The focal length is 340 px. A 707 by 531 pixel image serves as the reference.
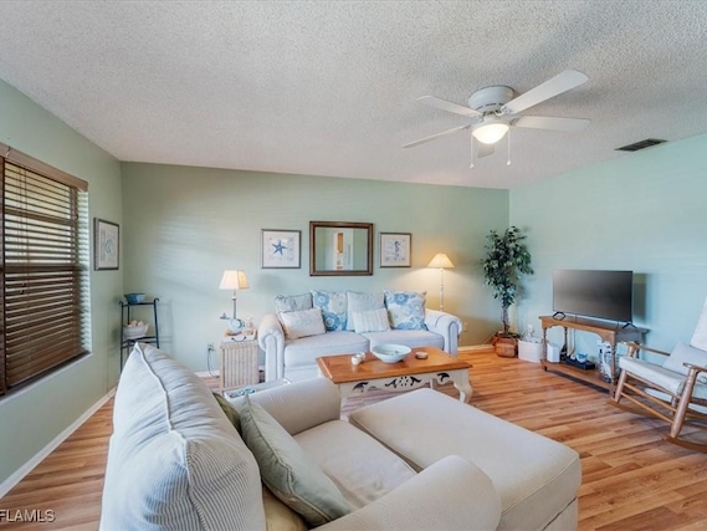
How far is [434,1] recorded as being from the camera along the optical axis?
1435 mm

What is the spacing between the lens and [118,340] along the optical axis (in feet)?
11.7

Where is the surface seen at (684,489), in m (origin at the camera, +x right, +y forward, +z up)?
(1.88, 1.88, -1.27)

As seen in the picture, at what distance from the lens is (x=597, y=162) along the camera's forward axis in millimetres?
3716

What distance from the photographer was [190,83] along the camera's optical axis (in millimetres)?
2117

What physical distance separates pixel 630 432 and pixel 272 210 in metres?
3.96

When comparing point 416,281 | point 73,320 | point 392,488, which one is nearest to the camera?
point 392,488

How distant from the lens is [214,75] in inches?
79.6

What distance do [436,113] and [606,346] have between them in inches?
122

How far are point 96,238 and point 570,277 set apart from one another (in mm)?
4769

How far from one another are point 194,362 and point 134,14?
3383 millimetres

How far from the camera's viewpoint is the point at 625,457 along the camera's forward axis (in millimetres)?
2188

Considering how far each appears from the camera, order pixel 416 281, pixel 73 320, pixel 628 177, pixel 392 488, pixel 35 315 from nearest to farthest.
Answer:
1. pixel 392 488
2. pixel 35 315
3. pixel 73 320
4. pixel 628 177
5. pixel 416 281

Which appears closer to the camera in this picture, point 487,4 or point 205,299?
point 487,4

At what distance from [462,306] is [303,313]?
239 cm

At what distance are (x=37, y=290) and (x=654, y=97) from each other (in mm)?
4323

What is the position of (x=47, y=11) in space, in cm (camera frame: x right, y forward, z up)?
(-132, 154, 110)

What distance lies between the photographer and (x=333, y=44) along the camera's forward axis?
1718 mm

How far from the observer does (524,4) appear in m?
1.44

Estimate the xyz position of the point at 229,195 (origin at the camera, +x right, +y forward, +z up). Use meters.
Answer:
(-1.43, 4.03, 0.80)

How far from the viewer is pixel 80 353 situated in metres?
2.93

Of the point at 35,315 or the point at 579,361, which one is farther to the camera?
the point at 579,361

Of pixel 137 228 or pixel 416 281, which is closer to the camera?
pixel 137 228
